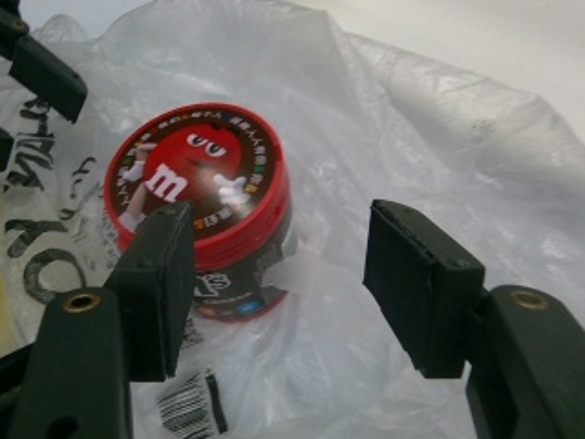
Depth of the point at (298, 200) from the viewer?
~21 cm.
Estimate the camera's range to the point at (465, 211).
~20 cm.
Please identify which of the point at (309, 235) and the point at (366, 112) is nearest the camera.
The point at (309, 235).
Is the point at (286, 211) or the bag @ (441, 138) the nearer one?
The point at (286, 211).
